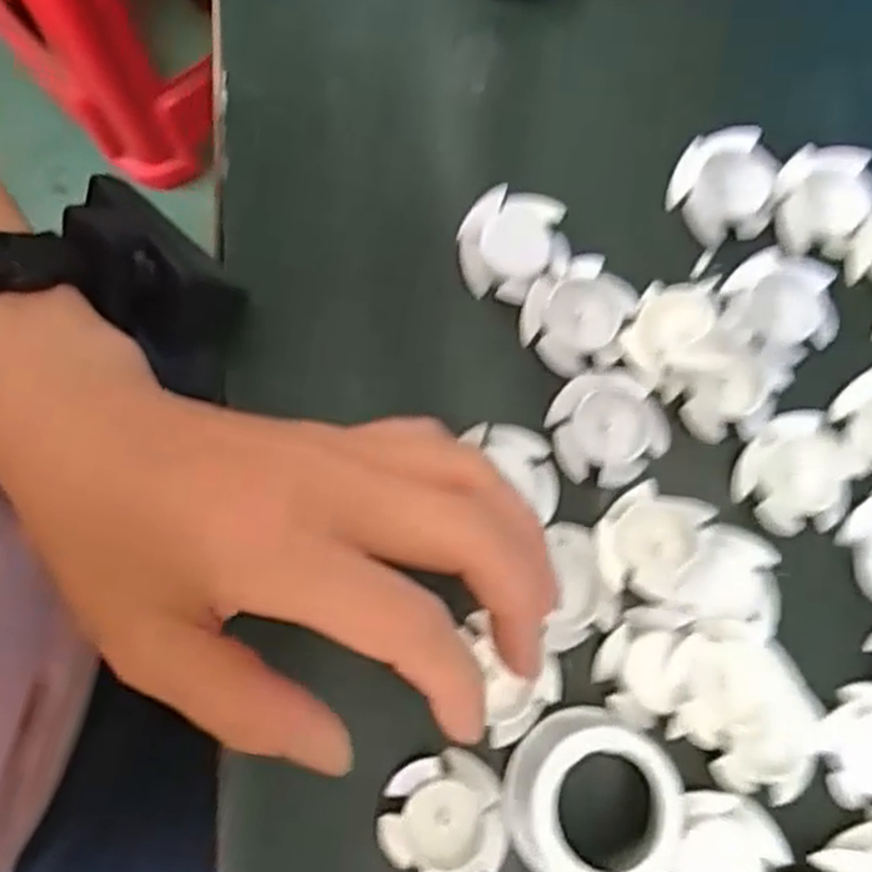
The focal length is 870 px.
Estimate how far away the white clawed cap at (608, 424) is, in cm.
31.7
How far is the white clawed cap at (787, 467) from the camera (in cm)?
31.7
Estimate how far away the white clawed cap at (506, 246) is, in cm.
32.8
